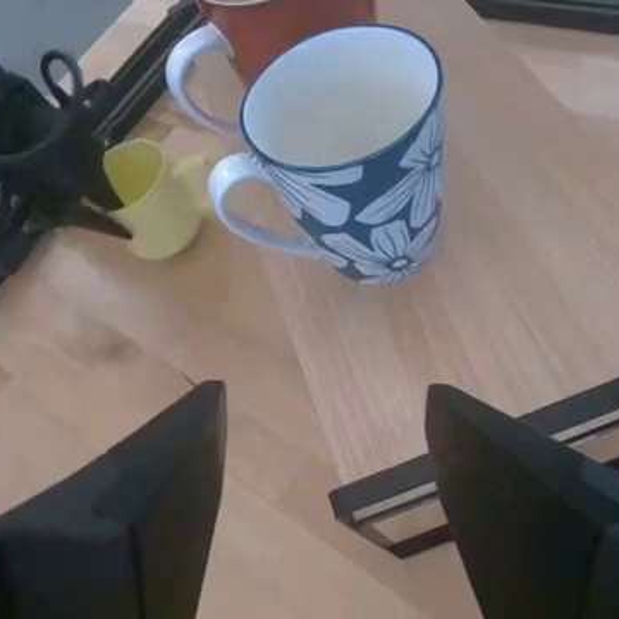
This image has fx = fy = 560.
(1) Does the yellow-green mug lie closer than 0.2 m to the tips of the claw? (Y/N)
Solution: N
